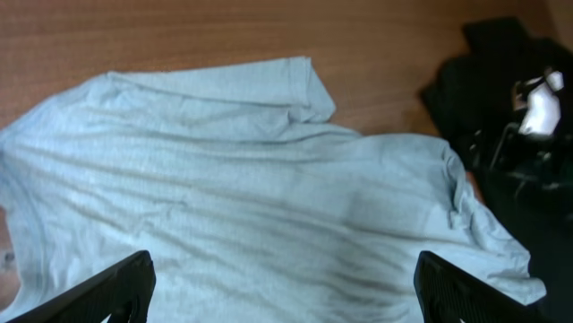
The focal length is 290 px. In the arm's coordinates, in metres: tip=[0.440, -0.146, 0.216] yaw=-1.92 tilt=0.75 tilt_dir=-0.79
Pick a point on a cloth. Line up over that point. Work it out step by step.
Cloth: at (190, 165)
Where the gripper would land: (205, 235)
Gap right in the picture ≈ -0.020 m
Gap up in the picture ≈ 0.073 m
Picture right, in the arm's axes = (cos(yaw), sin(yaw)) = (cos(-1.92), sin(-1.92)) = (-0.342, -0.940)
Picture up, in the arm's axes = (-sin(yaw), cos(yaw)) = (0.940, -0.342)
Move = gap right × picture right + gap up × picture up = -0.020 × (-0.342, -0.940) + 0.073 × (0.940, -0.342) = (0.075, -0.006) m
Target = tip + move = (0.440, -0.146) + (0.075, -0.006) = (0.515, -0.152) m
Distance to move = √(0.075² + (-0.006)²) = 0.075 m
Lined up to begin with (within 0.02 m)? 0.075 ≥ 0.02, so no
